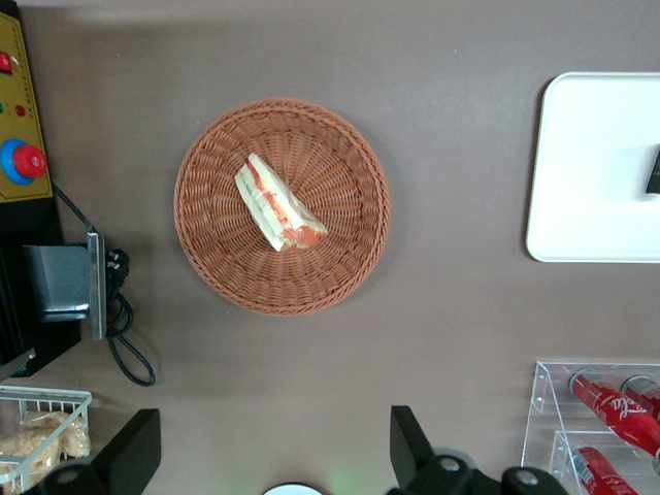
Input: What's the length of the vector from the point at x=23, y=238 to the point at x=520, y=100, in millimeters? A rough figure will do.
Output: roughly 697 millimeters
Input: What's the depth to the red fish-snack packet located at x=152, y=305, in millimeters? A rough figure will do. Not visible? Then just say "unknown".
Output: unknown
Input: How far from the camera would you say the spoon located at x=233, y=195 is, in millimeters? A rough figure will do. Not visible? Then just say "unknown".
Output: unknown
Input: Along the viewing direction, how far away is the point at x=630, y=294, in millimeters? A rough figure will do.
Output: roughly 618 millimeters
